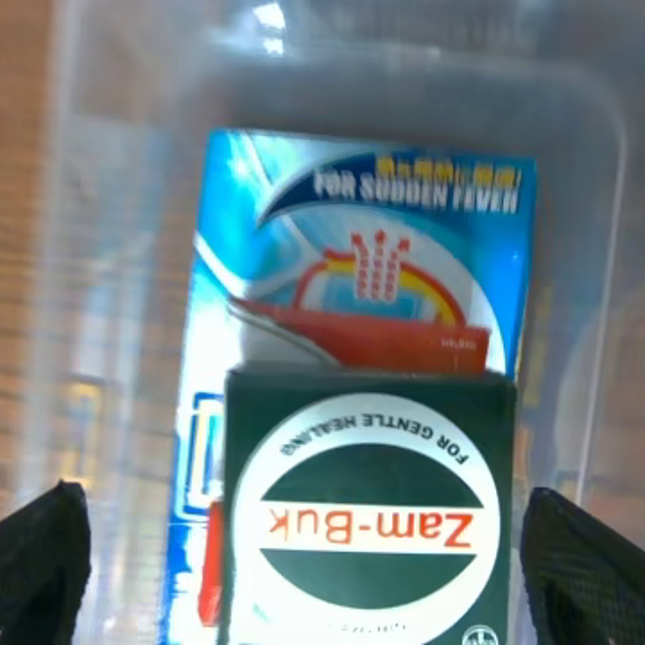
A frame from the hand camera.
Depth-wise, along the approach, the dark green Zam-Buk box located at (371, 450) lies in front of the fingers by 0.030 metres.
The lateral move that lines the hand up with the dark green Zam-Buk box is 0.014 metres to the right.
